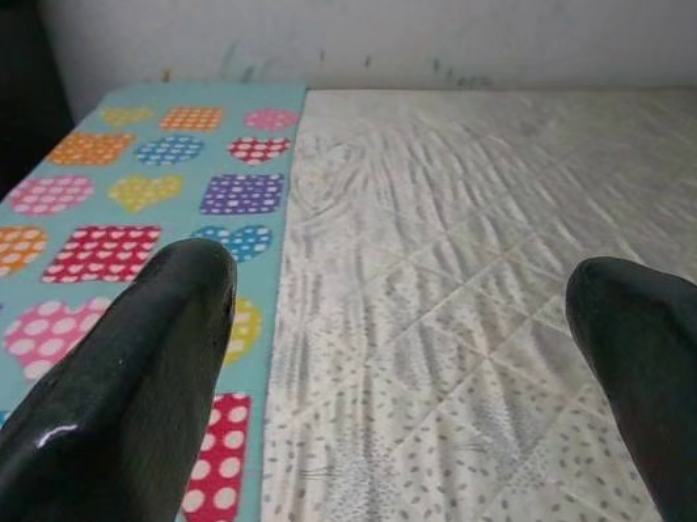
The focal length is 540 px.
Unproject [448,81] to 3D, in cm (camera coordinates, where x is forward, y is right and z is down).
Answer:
(135.9, 25.8, -46.1)

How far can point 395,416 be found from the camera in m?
0.519

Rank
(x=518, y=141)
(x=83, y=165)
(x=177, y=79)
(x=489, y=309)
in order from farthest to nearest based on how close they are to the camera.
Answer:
(x=177, y=79), (x=518, y=141), (x=83, y=165), (x=489, y=309)

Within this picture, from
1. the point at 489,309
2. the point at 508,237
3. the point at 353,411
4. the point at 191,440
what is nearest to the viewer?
the point at 191,440

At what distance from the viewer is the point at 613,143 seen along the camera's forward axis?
3.488 feet

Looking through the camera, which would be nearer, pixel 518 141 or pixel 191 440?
pixel 191 440

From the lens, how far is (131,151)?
3.286 feet

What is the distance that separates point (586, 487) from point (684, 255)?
0.437 metres

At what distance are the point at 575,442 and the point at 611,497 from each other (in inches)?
2.15

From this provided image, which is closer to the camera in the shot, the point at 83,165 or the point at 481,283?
the point at 481,283

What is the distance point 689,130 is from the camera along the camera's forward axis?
112.6 centimetres

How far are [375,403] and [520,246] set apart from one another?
347mm

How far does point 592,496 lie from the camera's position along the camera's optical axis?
44.6cm

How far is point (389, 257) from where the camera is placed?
0.734 m

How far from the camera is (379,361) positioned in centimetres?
57.7

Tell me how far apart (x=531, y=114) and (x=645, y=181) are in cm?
35.5

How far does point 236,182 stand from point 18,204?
328 millimetres

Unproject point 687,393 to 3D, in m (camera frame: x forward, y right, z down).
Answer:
(0.068, 0.043, 0.017)

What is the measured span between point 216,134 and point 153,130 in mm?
126

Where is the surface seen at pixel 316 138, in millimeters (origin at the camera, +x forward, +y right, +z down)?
(1071, -63, -245)

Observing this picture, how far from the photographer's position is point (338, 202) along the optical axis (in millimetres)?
860

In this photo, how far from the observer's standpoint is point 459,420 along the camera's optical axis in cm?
51.3
